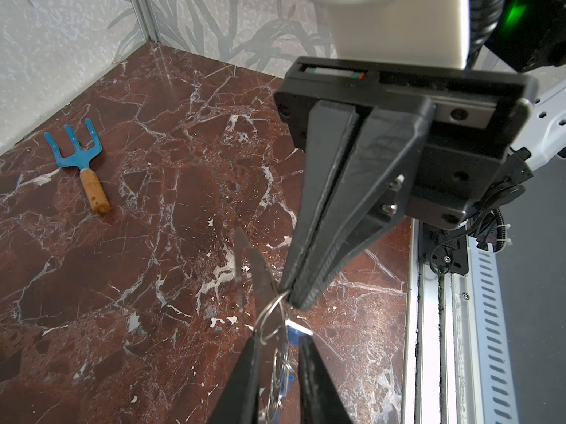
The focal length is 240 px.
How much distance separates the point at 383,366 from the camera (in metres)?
0.307

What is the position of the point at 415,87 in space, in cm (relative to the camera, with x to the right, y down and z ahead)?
(5.5, -4.8, 10.1)

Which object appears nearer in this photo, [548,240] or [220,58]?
[548,240]

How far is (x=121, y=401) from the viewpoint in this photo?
10.61 inches

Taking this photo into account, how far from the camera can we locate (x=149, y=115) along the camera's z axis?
50.2 centimetres

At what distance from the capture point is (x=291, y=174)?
1.479 feet

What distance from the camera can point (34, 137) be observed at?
0.451 meters

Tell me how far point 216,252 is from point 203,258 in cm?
2.0

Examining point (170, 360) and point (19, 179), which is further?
point (19, 179)

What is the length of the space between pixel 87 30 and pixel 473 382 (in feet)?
2.995

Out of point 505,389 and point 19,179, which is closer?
point 505,389

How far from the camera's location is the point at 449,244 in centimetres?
38.3

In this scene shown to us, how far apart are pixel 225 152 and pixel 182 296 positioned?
0.255m

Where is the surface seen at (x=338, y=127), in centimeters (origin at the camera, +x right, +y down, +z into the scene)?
(2.3, -3.2, 10.1)

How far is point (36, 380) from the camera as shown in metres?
0.273

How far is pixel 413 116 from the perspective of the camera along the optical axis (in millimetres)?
89

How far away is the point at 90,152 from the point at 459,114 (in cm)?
53.3
